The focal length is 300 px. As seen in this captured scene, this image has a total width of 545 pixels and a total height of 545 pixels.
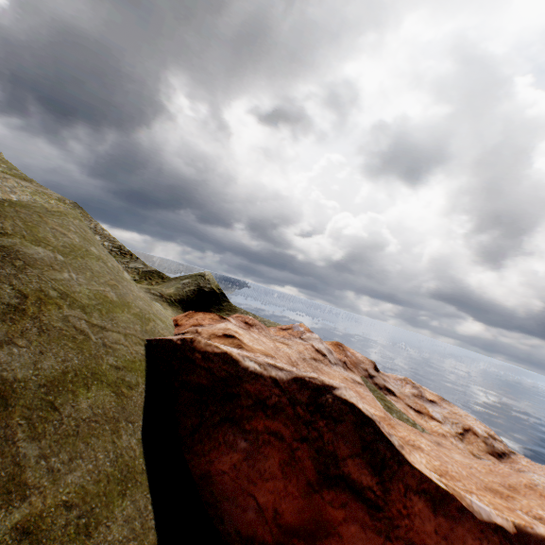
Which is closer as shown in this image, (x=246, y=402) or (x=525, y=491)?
(x=246, y=402)

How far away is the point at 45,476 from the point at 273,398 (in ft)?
26.8

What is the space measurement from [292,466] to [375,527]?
3641mm

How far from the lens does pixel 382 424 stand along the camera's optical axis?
13.4m

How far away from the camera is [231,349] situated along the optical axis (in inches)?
600

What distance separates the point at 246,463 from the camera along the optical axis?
12435 mm

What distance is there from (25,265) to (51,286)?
4.21ft

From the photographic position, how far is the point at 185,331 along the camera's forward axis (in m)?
17.1

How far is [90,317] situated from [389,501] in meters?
14.3

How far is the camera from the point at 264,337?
861 inches

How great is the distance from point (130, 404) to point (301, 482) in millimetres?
7484

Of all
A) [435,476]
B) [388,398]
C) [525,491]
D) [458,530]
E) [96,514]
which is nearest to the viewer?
[96,514]

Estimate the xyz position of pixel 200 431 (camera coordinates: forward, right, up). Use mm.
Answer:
(13182, -3069, -6841)

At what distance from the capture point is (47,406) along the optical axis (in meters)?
9.96

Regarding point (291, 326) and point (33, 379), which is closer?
point (33, 379)

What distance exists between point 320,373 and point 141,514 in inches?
531

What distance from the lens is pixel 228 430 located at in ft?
43.1

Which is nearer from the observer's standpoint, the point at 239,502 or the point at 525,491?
the point at 239,502

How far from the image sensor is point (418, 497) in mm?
11796

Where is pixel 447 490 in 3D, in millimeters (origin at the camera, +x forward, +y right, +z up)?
(11895, 6831, -8529)

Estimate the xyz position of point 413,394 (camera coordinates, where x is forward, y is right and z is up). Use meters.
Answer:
(32.45, 15.10, -13.09)

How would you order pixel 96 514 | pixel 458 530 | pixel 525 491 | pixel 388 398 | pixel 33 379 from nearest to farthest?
1. pixel 96 514
2. pixel 33 379
3. pixel 458 530
4. pixel 525 491
5. pixel 388 398

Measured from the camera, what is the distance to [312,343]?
24.6 m
